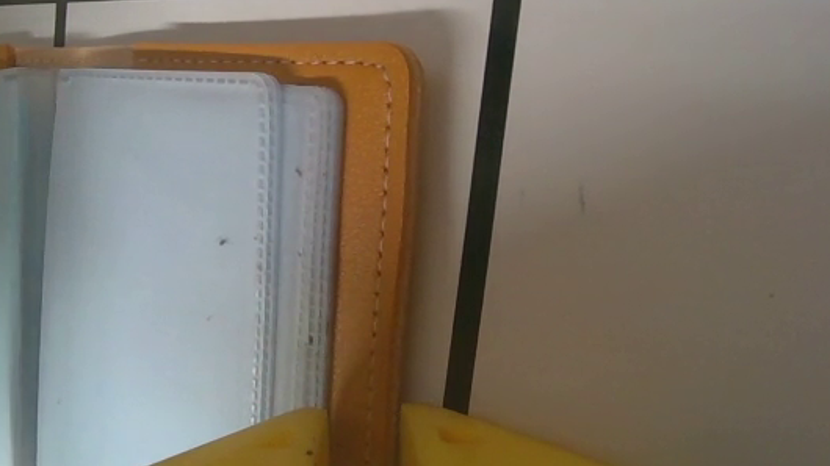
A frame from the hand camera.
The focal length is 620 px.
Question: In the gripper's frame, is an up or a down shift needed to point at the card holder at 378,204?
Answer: Up

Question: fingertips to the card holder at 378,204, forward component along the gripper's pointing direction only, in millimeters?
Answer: ~10 mm

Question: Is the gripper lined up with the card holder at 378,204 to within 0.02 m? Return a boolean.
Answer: False

